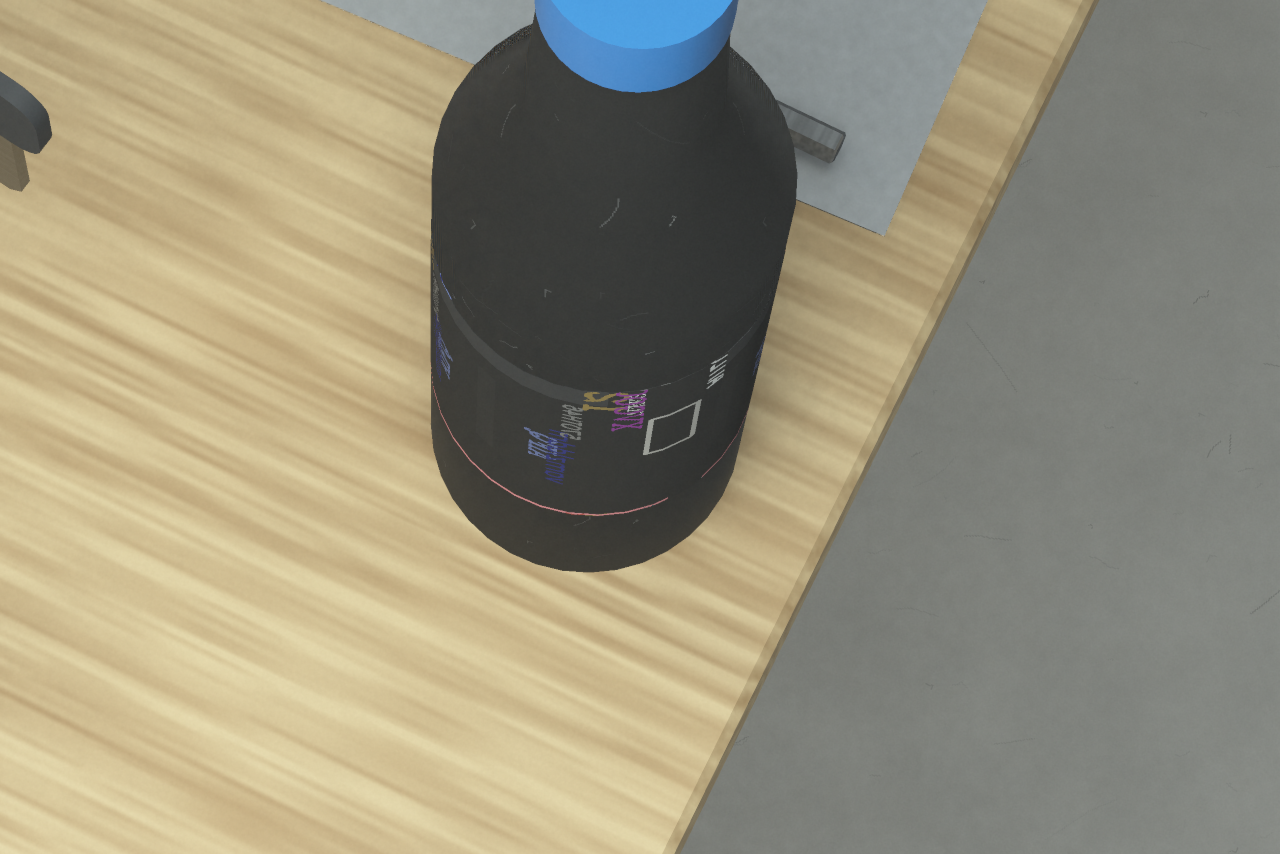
camera range to the spot at pixel column 781, row 158: 72.2 cm
the spot at pixel column 1018, row 168 z-depth: 170.0 cm
the bottle at pixel column 603, row 276 z-depth: 70.6 cm
camera-to-spot at pixel column 590, row 391 distance: 74.3 cm
the spot at pixel column 1153, row 825 camera range: 162.7 cm
estimated depth of the spot at pixel column 786, row 525: 85.7 cm
